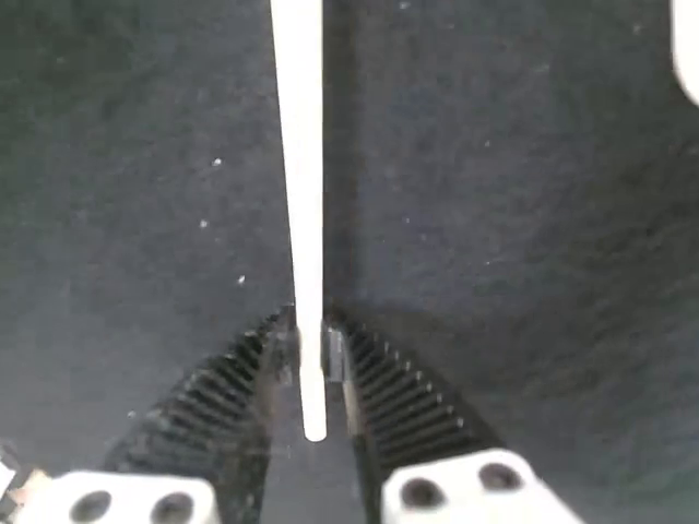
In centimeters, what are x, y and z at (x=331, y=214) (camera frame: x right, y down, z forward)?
(-0.3, -1.0, 11.7)

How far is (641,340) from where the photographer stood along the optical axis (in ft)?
0.433

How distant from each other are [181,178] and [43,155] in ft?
0.099

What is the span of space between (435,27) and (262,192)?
5.0cm

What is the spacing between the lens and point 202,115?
0.347ft

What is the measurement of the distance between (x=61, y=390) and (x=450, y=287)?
0.365 ft

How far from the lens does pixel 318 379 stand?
128 millimetres

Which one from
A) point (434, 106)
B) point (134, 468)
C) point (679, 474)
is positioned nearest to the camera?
point (134, 468)

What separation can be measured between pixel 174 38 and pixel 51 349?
0.089m

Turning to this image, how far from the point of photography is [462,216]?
0.118m

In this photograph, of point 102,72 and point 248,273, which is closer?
point 102,72

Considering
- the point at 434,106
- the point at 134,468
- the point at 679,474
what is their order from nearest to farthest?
1. the point at 134,468
2. the point at 434,106
3. the point at 679,474

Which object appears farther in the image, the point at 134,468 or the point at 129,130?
the point at 129,130

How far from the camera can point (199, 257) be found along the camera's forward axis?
0.121 m

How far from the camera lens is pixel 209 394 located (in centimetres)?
9.7

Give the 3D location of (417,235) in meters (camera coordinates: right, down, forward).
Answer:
(0.018, -0.005, 0.120)

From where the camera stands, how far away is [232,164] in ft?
0.364

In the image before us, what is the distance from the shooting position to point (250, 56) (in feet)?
0.330

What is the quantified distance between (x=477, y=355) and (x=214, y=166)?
0.276ft

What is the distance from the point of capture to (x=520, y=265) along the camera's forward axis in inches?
4.85

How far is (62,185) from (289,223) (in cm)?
5.2

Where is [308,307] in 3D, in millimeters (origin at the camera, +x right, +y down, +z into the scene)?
(-8, 13, 120)

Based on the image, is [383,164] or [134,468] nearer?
[134,468]
